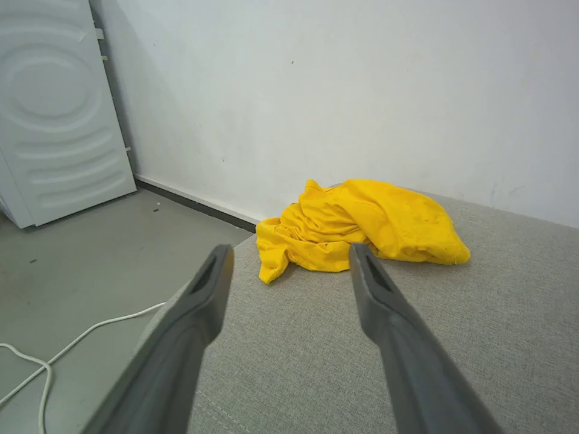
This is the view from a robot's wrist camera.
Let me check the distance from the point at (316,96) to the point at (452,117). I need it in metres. approx. 0.339 m
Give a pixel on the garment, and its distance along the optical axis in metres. (360,229), 0.334 m
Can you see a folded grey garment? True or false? false
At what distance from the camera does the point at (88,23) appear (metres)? approx. 1.180 m
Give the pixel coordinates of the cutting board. This image doesn't seem to have a cutting board in it.
